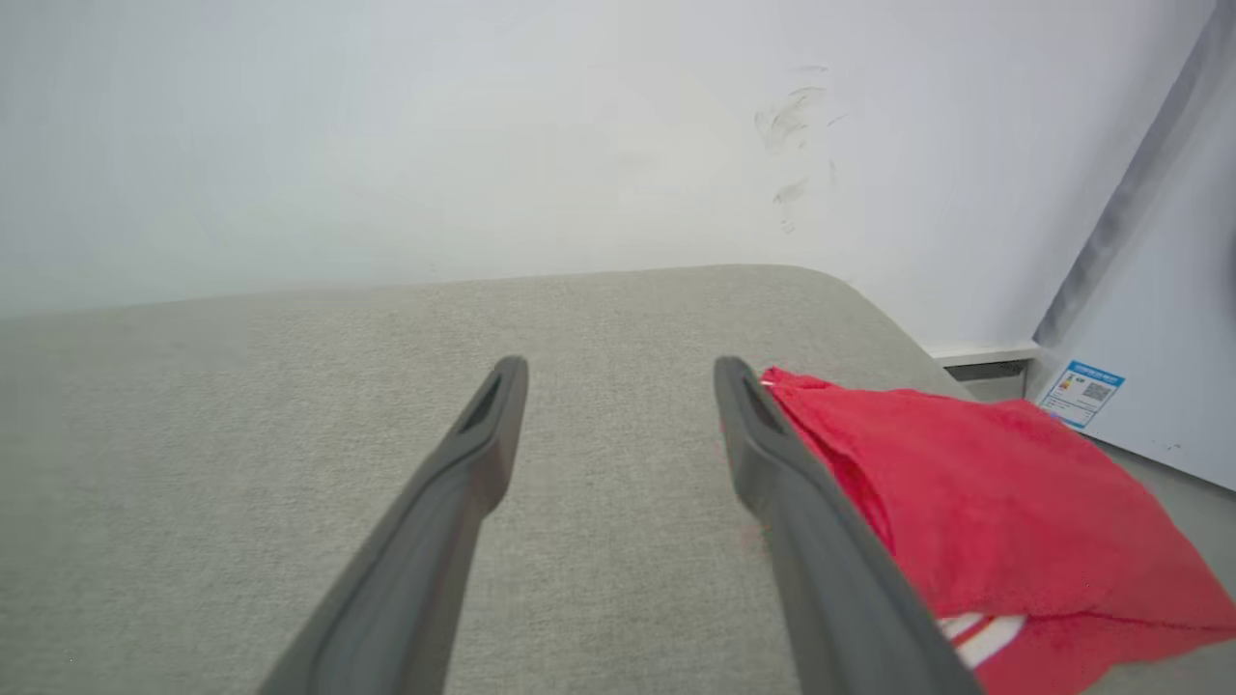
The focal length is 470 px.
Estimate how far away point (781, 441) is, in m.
0.08
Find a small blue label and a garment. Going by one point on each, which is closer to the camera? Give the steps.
Small blue label: at (1081, 391), depth ≈ 73.3 cm
Garment: at (965, 472), depth ≈ 22.9 cm
Compare the depths: 22.9 < 73.3
Closer to the camera: garment
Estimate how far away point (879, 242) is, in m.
0.68
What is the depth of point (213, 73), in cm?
47.6
